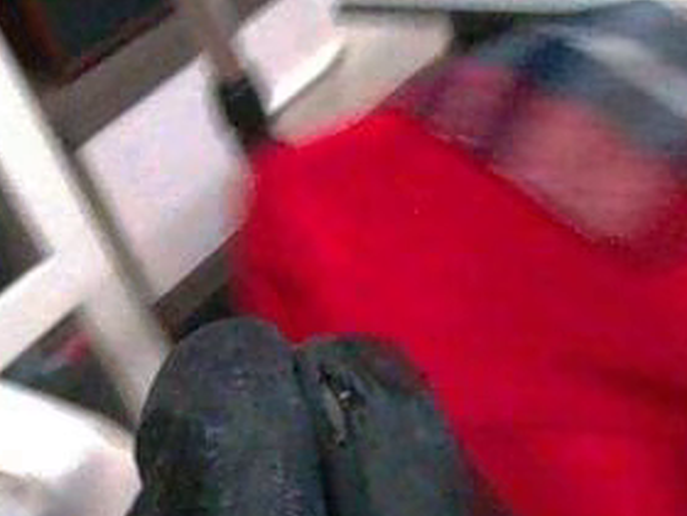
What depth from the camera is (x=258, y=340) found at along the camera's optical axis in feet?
0.27

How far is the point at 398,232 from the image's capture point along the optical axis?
19.1 cm

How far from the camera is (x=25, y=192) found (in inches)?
34.49

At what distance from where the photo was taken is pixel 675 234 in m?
0.18

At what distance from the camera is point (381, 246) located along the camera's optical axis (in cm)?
19.0

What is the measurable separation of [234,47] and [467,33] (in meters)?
0.15

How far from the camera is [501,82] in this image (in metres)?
0.18

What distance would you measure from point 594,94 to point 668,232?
0.03 meters

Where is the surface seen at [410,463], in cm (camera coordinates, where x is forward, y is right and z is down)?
(7.1, 0.5, 1.5)

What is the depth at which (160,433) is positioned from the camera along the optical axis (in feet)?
0.24

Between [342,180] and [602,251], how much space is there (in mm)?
49

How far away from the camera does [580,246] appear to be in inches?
7.15

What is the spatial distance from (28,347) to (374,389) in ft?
2.99

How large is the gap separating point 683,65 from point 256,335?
0.377 ft

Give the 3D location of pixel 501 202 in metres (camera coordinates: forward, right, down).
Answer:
(0.186, 0.028, -0.010)

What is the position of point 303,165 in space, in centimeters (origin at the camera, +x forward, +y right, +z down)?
(19.7, -0.9, -1.8)

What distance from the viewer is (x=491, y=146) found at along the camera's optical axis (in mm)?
184

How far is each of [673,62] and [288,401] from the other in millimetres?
122
